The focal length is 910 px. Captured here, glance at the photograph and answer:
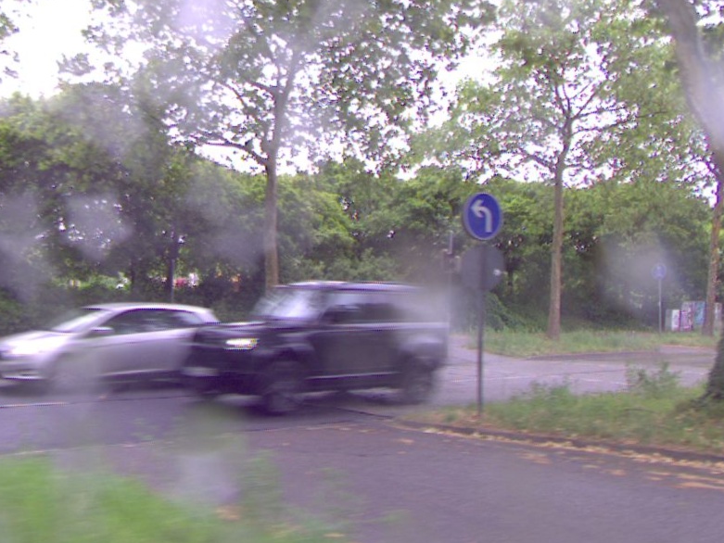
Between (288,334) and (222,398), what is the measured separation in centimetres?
137

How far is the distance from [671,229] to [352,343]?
107 ft

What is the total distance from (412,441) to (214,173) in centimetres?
1654

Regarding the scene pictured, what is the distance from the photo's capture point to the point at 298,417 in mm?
11990

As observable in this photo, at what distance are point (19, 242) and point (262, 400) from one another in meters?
16.7

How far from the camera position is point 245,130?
1027 inches

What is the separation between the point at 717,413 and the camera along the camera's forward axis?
11.1 metres

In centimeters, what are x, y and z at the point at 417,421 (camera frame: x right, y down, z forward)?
(66, 183, 1194)

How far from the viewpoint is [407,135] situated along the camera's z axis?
104ft

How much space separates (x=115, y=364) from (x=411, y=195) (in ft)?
61.2

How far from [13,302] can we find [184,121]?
658cm

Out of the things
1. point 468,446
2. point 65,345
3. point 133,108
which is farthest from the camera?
point 133,108

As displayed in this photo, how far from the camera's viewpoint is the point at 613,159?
108ft

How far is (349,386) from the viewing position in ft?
52.5

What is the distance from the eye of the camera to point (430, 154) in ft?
112

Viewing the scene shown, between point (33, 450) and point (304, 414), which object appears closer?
point (33, 450)

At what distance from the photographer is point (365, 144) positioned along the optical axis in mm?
27997

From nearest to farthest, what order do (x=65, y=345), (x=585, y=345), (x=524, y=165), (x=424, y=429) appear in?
(x=424, y=429) < (x=65, y=345) < (x=585, y=345) < (x=524, y=165)

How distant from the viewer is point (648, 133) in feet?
119

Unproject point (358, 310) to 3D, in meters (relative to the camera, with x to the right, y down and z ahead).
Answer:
(-0.10, 0.59, 14.55)

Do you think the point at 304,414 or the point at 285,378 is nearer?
the point at 304,414

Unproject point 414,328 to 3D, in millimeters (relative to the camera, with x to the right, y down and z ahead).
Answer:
(644, 726, 12520)
